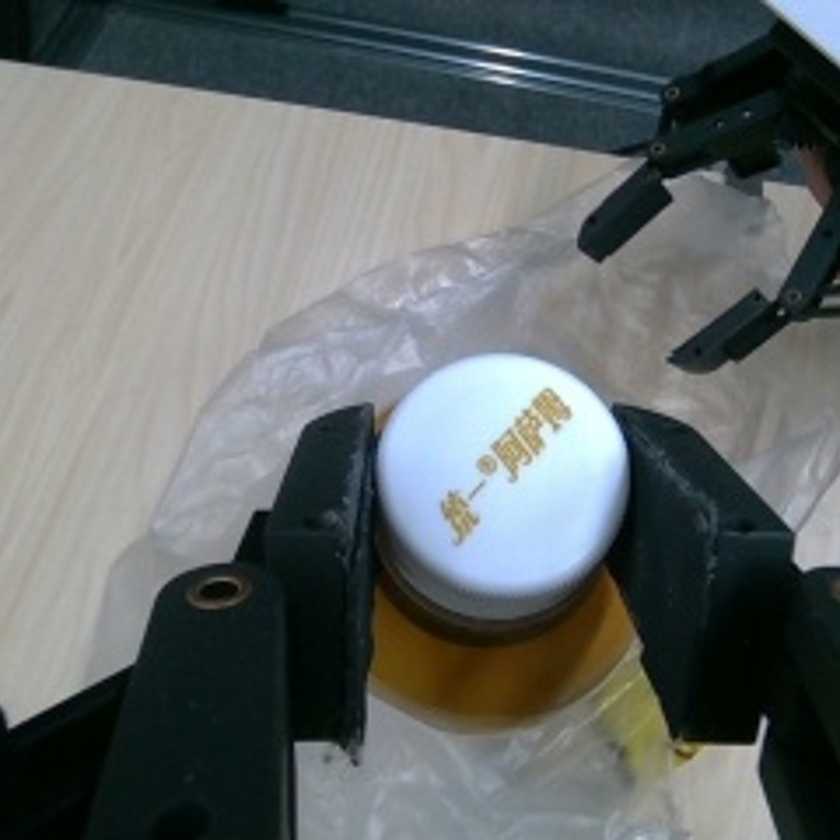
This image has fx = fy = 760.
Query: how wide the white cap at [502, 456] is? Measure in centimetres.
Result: 3.0 cm.
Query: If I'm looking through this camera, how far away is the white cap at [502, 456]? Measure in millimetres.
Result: 91 mm.
